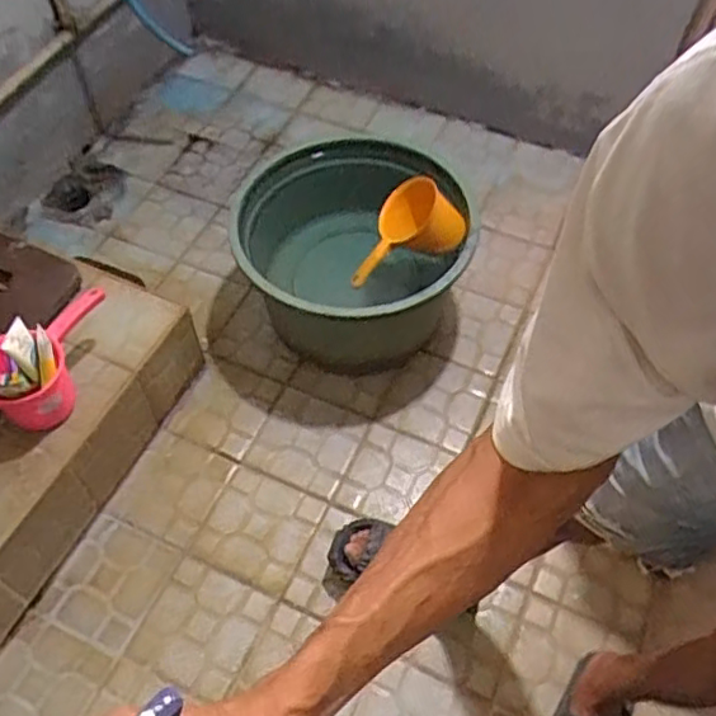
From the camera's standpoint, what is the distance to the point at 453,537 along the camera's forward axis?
16.60 inches

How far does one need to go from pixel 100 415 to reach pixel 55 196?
0.810 metres

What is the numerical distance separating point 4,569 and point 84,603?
166 mm

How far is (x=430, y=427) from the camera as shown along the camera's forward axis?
149.2 centimetres

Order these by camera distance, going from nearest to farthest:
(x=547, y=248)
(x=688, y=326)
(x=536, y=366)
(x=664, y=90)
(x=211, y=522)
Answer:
(x=664, y=90), (x=688, y=326), (x=536, y=366), (x=211, y=522), (x=547, y=248)

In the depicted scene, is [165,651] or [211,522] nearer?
[165,651]

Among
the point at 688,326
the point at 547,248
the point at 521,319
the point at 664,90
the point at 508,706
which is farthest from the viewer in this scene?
the point at 547,248

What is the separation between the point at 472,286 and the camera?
1.619 m

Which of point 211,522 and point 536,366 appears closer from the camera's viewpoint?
point 536,366

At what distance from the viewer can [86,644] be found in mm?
1261

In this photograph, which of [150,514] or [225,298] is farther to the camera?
[225,298]

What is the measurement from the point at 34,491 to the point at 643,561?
944 millimetres

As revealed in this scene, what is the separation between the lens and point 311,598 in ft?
4.230

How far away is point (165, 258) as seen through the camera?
173.0 centimetres

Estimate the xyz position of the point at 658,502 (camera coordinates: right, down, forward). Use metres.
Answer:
(0.301, 0.144, 0.732)

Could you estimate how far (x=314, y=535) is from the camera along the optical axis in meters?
1.355

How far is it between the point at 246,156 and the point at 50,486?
1084mm

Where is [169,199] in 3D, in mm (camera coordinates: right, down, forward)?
(-475, -398, 1841)

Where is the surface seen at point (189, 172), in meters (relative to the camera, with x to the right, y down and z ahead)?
(-0.442, -0.488, 1.918)

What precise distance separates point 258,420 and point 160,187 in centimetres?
78.7

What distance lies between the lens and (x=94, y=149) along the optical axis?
6.211ft

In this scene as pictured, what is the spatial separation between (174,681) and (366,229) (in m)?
0.963

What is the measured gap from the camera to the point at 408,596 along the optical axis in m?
0.403
